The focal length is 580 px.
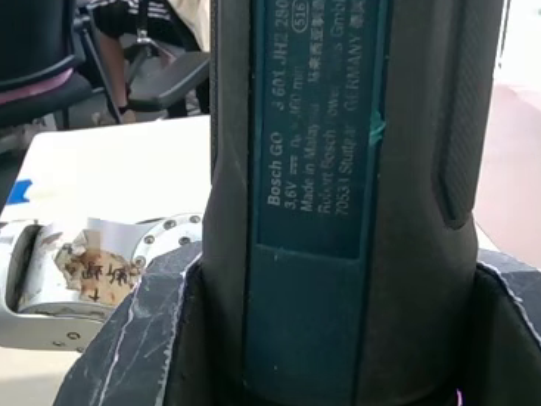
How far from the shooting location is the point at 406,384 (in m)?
0.07

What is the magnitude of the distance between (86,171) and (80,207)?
6.3cm

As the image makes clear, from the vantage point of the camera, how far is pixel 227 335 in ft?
0.25

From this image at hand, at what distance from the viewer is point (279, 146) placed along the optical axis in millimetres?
65

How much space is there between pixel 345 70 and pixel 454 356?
43 millimetres

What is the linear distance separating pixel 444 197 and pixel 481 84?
0.52 inches

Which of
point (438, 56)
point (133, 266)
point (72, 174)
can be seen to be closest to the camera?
point (438, 56)

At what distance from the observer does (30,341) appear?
25.0 cm

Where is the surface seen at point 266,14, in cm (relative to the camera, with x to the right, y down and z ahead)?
(0.0, -2.0, 6.1)

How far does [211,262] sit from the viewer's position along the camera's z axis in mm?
76

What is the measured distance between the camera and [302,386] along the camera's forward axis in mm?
73

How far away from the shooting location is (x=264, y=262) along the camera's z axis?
7.0 centimetres

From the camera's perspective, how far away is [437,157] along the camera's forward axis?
0.209ft

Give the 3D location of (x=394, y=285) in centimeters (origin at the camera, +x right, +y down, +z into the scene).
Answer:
(1.5, 1.0, 6.8)

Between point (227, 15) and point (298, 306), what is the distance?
35 mm

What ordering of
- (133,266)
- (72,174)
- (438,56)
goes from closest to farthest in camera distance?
1. (438,56)
2. (133,266)
3. (72,174)

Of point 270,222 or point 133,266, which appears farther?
point 133,266

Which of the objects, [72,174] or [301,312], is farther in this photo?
[72,174]

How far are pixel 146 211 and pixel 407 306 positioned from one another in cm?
43.1

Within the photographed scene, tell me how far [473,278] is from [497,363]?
0.01 m

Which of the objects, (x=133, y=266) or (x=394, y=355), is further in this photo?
(x=133, y=266)

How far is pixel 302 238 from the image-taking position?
67mm

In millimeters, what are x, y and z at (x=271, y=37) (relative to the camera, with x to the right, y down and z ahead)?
(0, -18, 62)
